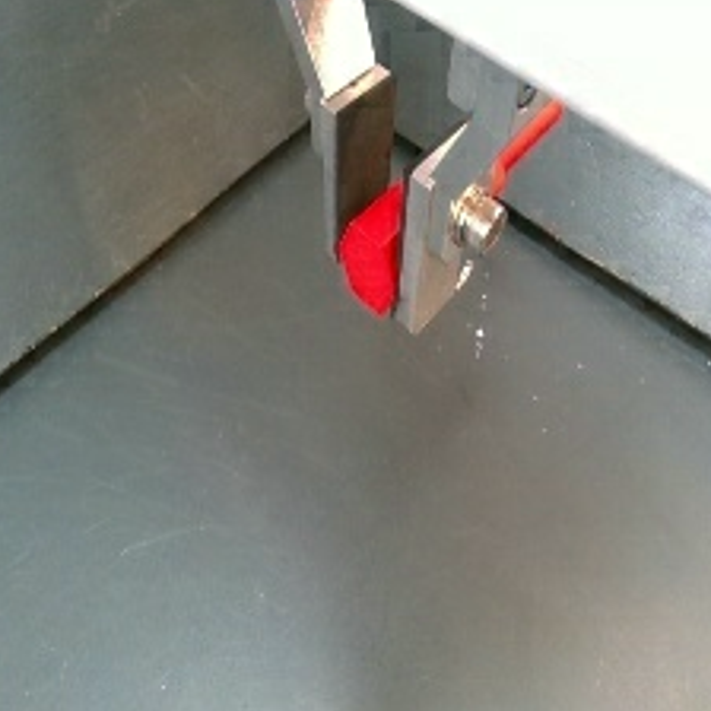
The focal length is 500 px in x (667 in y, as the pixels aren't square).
> how far is point (493, 518) from point (541, 306) in real life
0.087 m
> I'd like the distance from the camera to point (230, 20).
0.259 m
> Identify whichever of point (312, 630) and point (468, 80) lies farther from the camera.
Point (312, 630)
